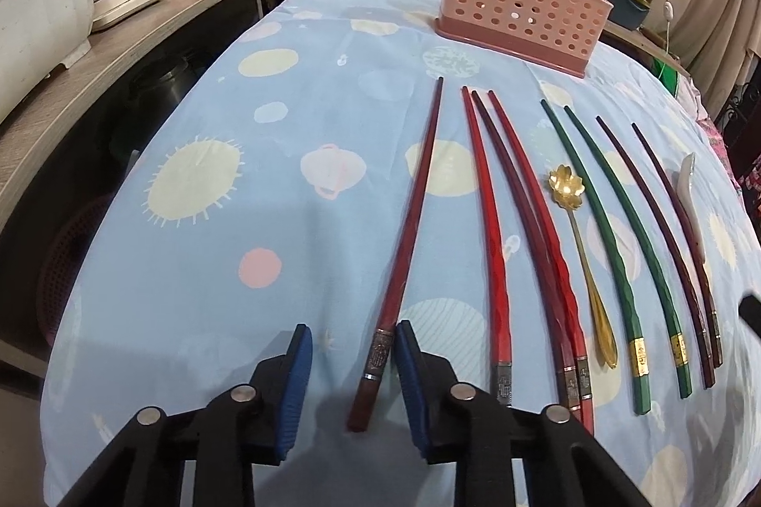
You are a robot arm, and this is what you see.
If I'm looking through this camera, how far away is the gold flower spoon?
16 cm.
